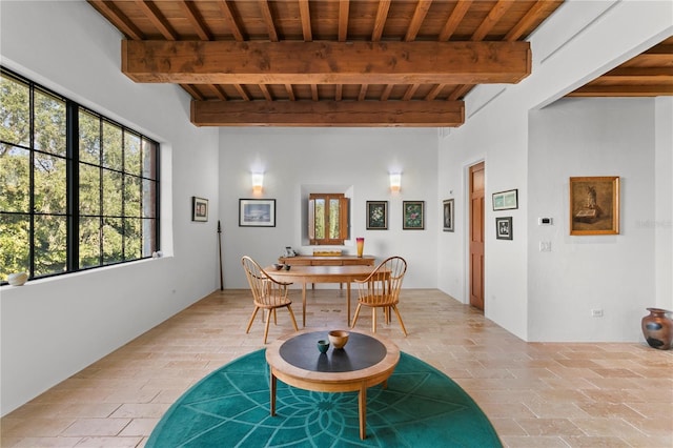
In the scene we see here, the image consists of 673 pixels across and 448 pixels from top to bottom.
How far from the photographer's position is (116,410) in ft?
7.13

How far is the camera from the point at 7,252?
2223 millimetres

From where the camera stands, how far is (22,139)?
2330 millimetres

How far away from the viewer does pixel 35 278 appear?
2.41 metres

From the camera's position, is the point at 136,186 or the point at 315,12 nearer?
the point at 315,12

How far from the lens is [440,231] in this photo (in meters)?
6.12

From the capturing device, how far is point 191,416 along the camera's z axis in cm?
209

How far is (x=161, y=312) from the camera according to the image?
4012mm

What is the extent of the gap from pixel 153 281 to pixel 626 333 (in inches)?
222

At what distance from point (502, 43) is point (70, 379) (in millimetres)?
5267

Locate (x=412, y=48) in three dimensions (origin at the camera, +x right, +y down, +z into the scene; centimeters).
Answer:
(82, -189, 326)

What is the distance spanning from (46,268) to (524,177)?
4.77m

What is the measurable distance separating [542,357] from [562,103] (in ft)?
9.12

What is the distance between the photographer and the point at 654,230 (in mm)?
3441

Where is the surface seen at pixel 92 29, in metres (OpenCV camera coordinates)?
(-2.29, -1.82, 2.84)

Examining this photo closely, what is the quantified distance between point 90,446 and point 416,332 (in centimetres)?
311

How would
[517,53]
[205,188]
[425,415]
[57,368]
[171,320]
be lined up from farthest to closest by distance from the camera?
[205,188] > [171,320] > [517,53] > [57,368] > [425,415]

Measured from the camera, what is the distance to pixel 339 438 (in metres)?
1.88

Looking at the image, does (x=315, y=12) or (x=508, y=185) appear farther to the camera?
(x=508, y=185)

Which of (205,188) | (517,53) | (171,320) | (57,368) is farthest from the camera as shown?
(205,188)

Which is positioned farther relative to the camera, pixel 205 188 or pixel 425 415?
pixel 205 188

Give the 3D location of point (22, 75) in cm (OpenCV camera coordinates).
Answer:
(-239, -113, 230)

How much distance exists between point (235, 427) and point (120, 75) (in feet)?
11.7
